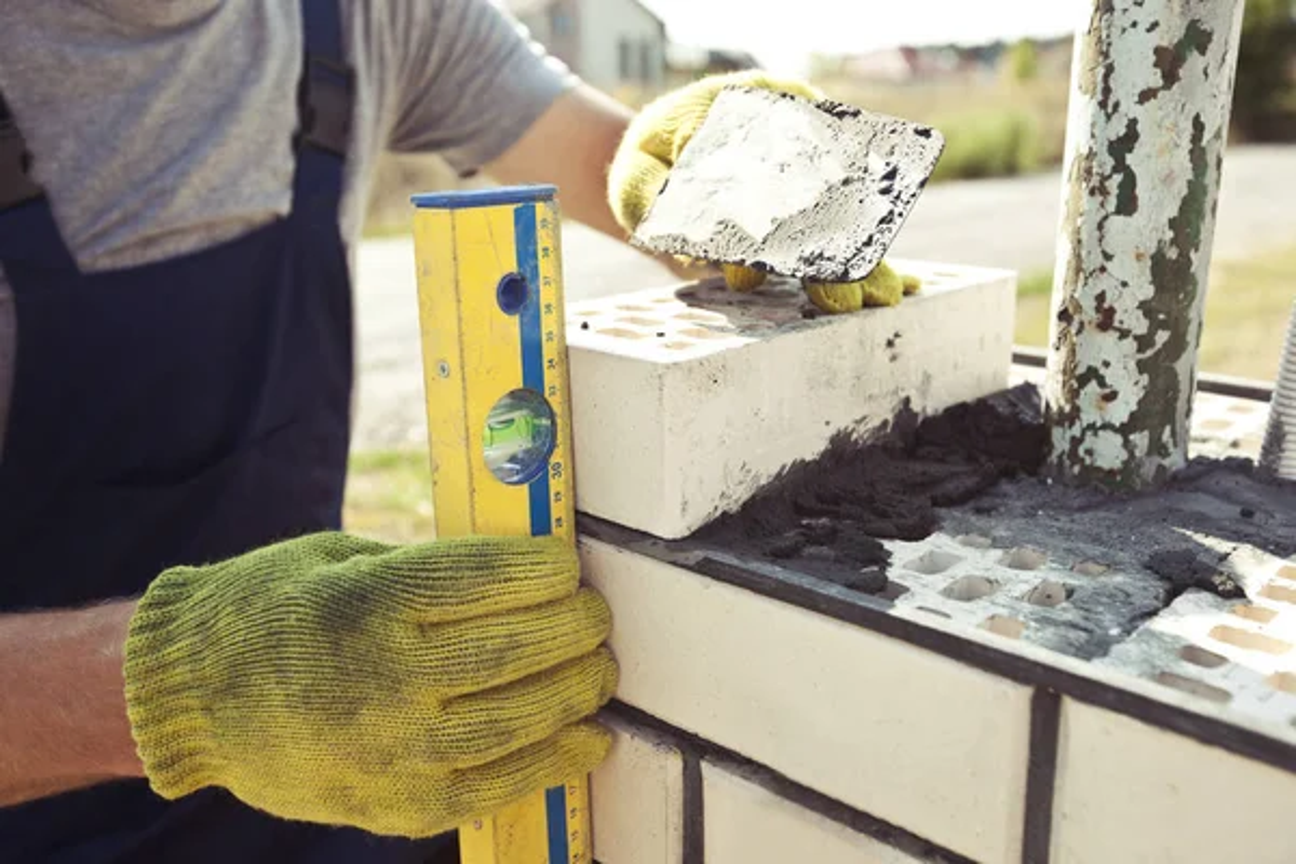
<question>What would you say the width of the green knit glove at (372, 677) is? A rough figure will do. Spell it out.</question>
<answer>Eleven centimetres</answer>
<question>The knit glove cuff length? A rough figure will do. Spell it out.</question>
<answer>Nine centimetres</answer>
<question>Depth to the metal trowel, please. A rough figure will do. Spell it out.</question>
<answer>Sixty-eight centimetres</answer>
